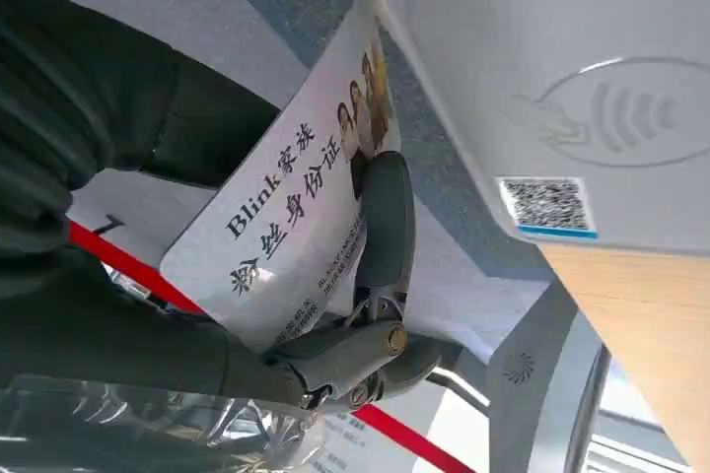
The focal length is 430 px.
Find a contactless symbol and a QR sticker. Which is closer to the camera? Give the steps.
Contactless symbol: pixel (627, 108), depth ≈ 8.0 cm
QR sticker: pixel (545, 203), depth ≈ 11.3 cm
Compare the depths: 8.0 < 11.3
Closer: contactless symbol
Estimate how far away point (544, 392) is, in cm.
110.6
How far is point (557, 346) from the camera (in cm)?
115.6
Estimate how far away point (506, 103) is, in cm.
9.3
